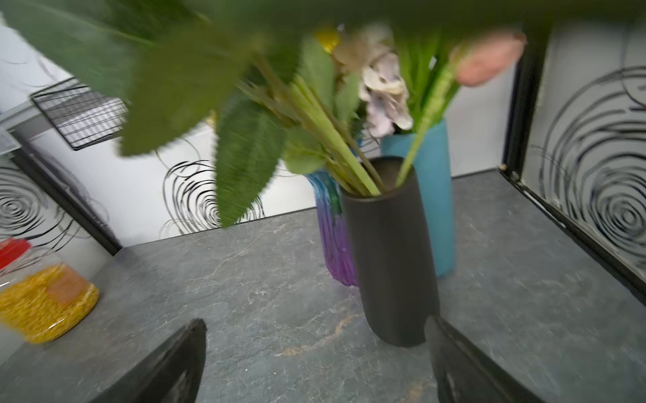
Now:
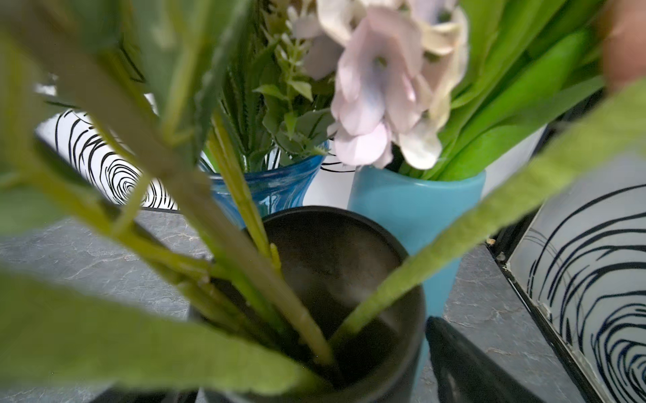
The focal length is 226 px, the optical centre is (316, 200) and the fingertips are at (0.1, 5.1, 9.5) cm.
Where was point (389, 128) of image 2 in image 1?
[389, 118]
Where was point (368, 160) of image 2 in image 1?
[385, 131]
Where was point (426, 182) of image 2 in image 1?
[414, 133]
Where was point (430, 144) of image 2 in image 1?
[407, 118]
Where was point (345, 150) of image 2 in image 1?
[374, 131]
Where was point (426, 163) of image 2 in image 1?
[409, 126]
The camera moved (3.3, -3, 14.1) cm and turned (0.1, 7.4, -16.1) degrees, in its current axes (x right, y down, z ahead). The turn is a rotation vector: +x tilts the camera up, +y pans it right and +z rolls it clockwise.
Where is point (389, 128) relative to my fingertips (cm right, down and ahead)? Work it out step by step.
In image 1: (389, 118)
Lens distortion: small, but non-square pixels can throw off triangulation
Estimated depth ≈ 8.0 cm
Right of the camera = (x − centre x) × depth / focal length = (389 − 316) × 8.0 / 226 = 2.6 cm
Down from the camera = (y − centre y) × depth / focal length = (128 − 200) × 8.0 / 226 = -2.5 cm
From the fingertips = (right, down, depth) − fingertips = (2.6, -2.5, 8.0) − (0.1, 5.1, 9.5) = (2.5, -7.6, -1.5) cm
Would closing now pinch that exact spot? no
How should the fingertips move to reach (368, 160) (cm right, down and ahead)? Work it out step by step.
In image 1: (385, 131)
Lens distortion: small
With the camera's turn undone = (385, 131) rotated by (-0.1, -7.4, 16.1) degrees = (370, 151)
Parallax in y = 151 − 160 = -9 px, too small to triangulate
Estimated depth ≈ 8.8 cm
Right of the camera = (x − centre x) × depth / focal length = (368 − 316) × 8.8 / 226 = 2.0 cm
Down from the camera = (y − centre y) × depth / focal length = (160 − 200) × 8.8 / 226 = -1.6 cm
From the fingertips = (right, down, depth) − fingertips = (2.0, -1.6, 8.8) − (0.1, 5.1, 9.5) = (1.9, -6.7, -0.7) cm
Would closing now pinch that exact spot? no
